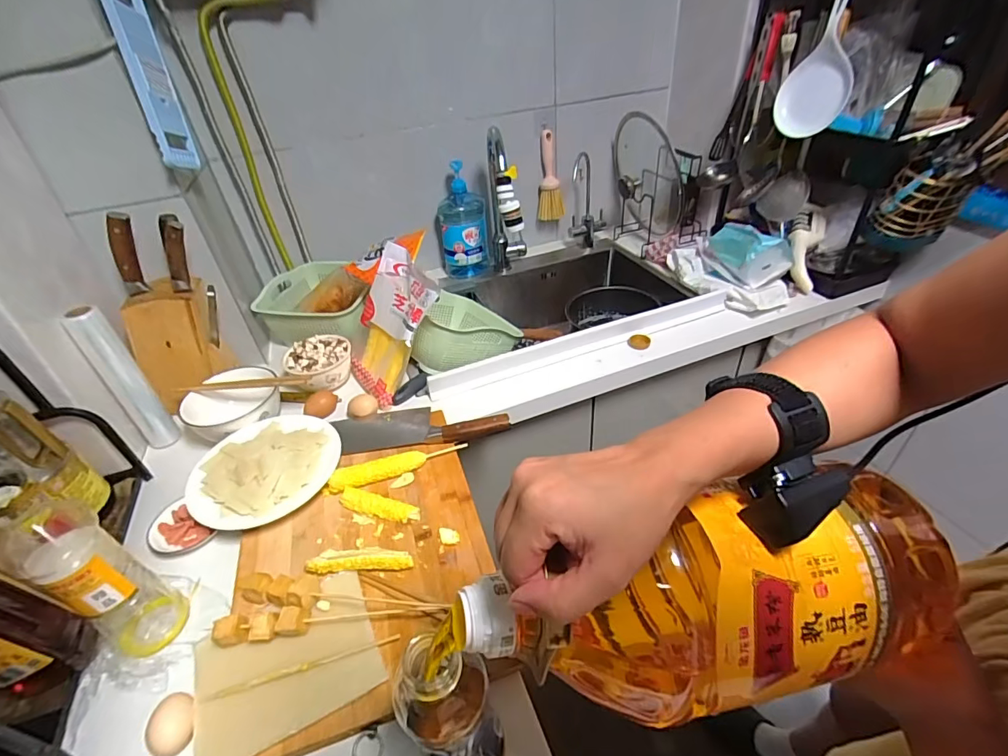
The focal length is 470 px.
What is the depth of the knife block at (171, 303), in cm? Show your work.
Endpoints: (116, 211), (175, 413)
Actual size: about 34.7 cm
Size in the image = sqrt((175 - 116)^2 + (413 - 211)^2) = 210 px
Depth = focal length * actual size / size in the image = 470 * 34.7 / 210 = 77.7 cm
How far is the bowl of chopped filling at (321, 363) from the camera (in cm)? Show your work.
Endpoints: (283, 362), (351, 362)
Actual size: about 12.8 cm
Size in the image = 351 - 283 = 68 px
Depth = focal length * actual size / size in the image = 470 * 12.8 / 68 = 88.5 cm
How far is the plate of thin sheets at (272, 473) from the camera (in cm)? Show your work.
Endpoints: (188, 512), (339, 436)
Actual size: about 24.6 cm
Size in the image = sqrt((339 - 188)^2 + (512 - 436)^2) = 169 px
Depth = focal length * actual size / size in the image = 470 * 24.6 / 169 = 68.4 cm
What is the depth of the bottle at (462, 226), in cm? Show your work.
Endpoints: (457, 159), (465, 279)
Actual size: about 29.5 cm
Size in the image = sqrt((465 - 457)^2 + (279 - 159)^2) = 120 px
Depth = focal length * actual size / size in the image = 470 * 29.5 / 120 = 115.5 cm
